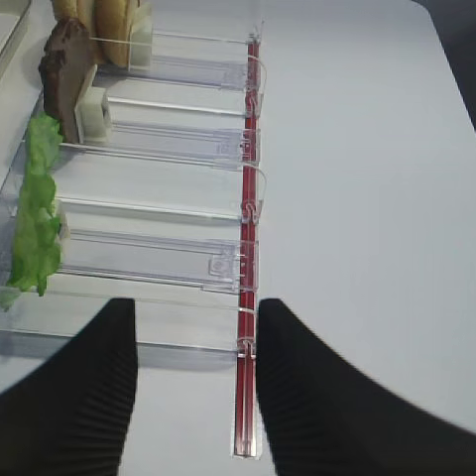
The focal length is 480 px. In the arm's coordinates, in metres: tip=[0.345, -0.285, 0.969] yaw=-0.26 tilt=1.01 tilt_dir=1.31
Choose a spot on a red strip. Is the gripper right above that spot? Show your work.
Red strip: pixel (249, 197)
Where the gripper would land: (193, 458)
Error right in the image ≈ 0.041 m
Error up in the image ≈ 0.186 m
Image right, in the arm's axes = (cos(yaw), sin(yaw)) = (cos(-0.26), sin(-0.26)) = (0.966, -0.257)
Image up, in the arm's axes = (-sin(yaw), cos(yaw)) = (0.257, 0.966)
Move = error right · image right + error up · image up = 0.041 · (0.966, -0.257) + 0.186 · (0.257, 0.966) = (0.087, 0.169) m
Target = tip + move = (0.345, -0.285) + (0.087, 0.169) = (0.432, -0.116) m
Length of the move = √(0.087² + 0.169²) = 0.190 m
Lined up (within 0.02 m)? 0.190 ≥ 0.02, so no
